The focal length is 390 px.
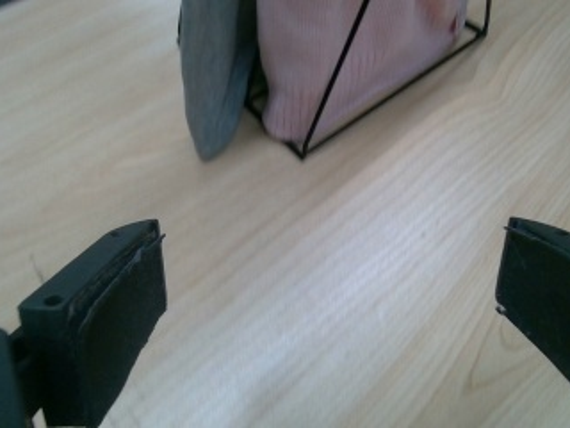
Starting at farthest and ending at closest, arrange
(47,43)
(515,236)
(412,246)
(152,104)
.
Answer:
(47,43)
(152,104)
(412,246)
(515,236)

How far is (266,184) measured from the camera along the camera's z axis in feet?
0.796

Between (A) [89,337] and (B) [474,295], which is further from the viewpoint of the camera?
(B) [474,295]

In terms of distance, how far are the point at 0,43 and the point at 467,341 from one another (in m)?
0.416

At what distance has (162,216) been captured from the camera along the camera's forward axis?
0.235 meters

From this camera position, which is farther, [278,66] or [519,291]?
[278,66]

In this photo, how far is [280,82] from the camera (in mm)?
221

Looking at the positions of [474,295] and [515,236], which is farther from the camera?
[474,295]

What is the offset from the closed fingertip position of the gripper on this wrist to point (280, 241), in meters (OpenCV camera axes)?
(-0.013, 0.008, 0.109)

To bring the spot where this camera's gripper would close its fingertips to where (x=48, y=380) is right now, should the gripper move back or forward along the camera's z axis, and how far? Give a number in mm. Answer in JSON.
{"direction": "back", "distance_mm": 51}

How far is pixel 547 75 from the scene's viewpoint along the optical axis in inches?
10.90

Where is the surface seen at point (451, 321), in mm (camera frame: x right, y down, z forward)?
(85, 55, 195)

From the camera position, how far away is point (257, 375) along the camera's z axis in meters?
0.187

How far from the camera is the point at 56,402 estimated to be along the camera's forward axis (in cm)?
6.4

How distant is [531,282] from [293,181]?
0.170 meters

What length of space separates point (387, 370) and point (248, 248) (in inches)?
3.79

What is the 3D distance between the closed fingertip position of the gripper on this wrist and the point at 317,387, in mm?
102

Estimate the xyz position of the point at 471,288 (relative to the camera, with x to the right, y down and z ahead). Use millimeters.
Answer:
(99, 39, 203)

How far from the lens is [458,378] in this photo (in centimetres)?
18.1

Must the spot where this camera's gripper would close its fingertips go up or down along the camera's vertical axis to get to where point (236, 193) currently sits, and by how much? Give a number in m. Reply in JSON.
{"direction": "up", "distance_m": 0.020}

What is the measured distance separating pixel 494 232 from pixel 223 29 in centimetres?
18.6

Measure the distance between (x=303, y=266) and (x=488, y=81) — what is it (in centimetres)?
19.7

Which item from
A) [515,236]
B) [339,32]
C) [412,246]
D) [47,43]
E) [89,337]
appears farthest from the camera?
[47,43]

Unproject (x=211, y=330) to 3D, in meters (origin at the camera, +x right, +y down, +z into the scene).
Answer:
(-0.038, 0.060, 0.199)

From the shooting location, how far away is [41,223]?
0.237 metres

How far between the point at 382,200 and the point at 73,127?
22.0cm

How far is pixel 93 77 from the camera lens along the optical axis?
0.302 metres
